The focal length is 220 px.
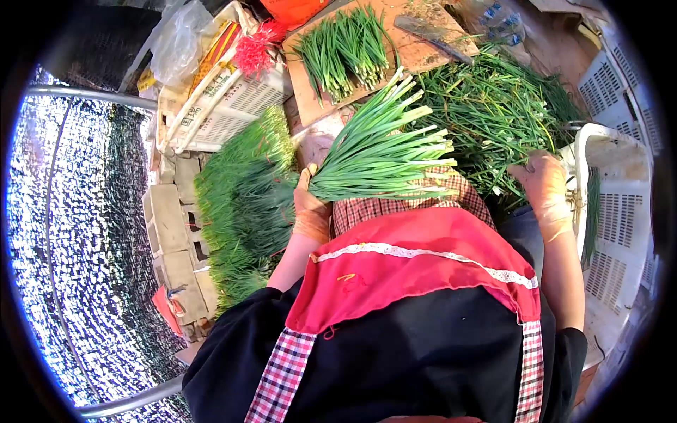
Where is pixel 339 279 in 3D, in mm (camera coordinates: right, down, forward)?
(1, 63, 176)

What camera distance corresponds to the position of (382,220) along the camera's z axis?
0.774 ft

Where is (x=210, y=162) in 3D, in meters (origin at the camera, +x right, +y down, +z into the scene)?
(-0.719, -0.238, 1.047)

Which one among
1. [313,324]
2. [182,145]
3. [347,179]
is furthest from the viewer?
[182,145]

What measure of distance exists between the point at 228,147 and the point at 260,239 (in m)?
0.500

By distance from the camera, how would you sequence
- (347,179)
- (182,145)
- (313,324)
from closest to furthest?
1. (313,324)
2. (347,179)
3. (182,145)

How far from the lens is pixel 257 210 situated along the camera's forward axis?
0.931m

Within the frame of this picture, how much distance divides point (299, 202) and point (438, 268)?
30.0 cm

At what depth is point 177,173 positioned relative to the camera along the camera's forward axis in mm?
1061

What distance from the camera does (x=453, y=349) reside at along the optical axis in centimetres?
12.7

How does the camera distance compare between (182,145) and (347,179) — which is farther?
(182,145)

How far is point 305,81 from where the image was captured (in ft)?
1.915

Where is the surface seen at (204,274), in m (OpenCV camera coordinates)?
(-0.793, 0.410, 1.052)

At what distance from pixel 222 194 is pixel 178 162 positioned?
0.426 m

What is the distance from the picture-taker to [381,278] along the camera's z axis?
6.67 inches

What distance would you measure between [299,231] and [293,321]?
0.249m

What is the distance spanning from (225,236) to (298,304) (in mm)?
1072

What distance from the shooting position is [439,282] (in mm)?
129

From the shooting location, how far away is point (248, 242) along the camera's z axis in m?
1.014

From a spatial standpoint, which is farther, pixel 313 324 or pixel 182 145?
pixel 182 145

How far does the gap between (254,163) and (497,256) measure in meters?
0.949

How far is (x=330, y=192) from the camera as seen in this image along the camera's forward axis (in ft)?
1.186
